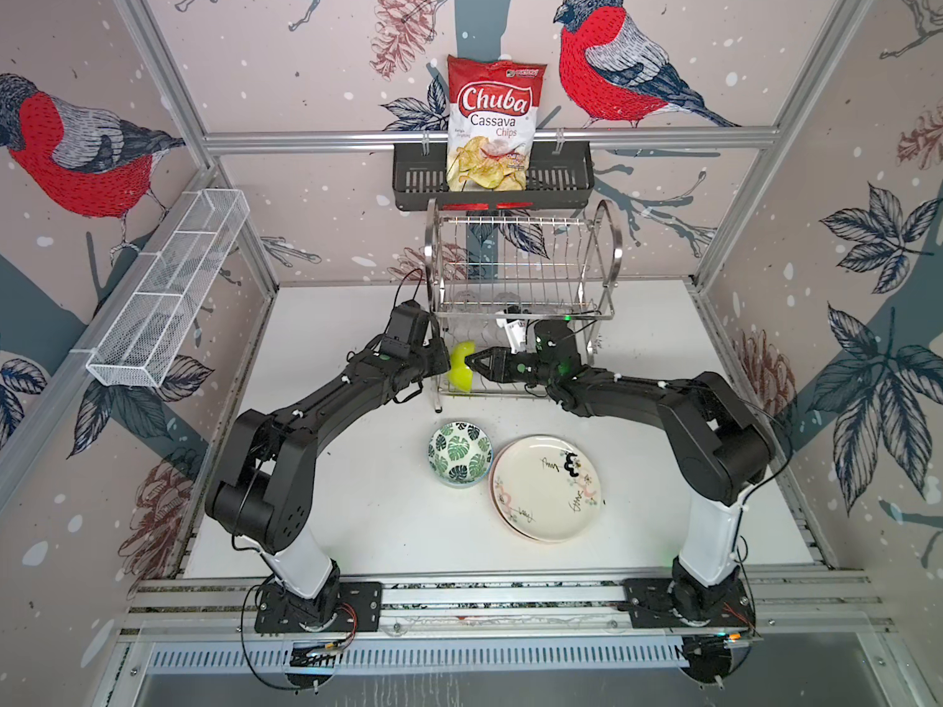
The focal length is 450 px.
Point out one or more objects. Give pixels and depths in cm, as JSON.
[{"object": "white painted ceramic plate", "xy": [546, 489], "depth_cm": 84.5}, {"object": "pink plate", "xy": [493, 498], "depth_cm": 82.5}, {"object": "aluminium base rail", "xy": [590, 604], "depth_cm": 75.5}, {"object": "white wire mesh shelf", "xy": [139, 348], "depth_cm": 70.8}, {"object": "red Chuba chips bag", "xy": [492, 105], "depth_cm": 84.4}]
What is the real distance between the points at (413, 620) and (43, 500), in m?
0.56
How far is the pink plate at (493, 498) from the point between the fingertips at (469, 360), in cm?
26.4
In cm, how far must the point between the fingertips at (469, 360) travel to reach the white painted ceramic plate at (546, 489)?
28.3
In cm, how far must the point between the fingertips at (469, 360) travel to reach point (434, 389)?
9.5
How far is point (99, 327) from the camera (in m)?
0.67
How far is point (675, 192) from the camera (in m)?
1.08
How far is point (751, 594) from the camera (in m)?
0.74
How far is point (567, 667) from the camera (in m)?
0.70
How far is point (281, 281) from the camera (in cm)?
126.9
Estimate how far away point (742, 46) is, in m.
0.84
